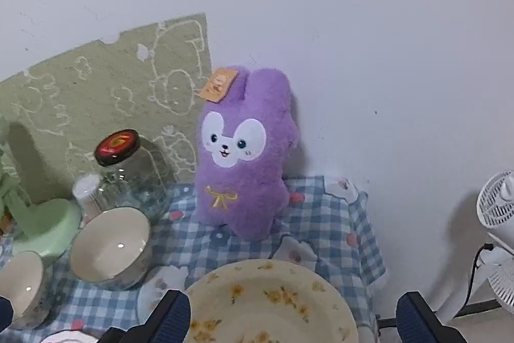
Can you estimate how long the purple plush toy at (x=248, y=132) is? -> Approx. 21.7 centimetres
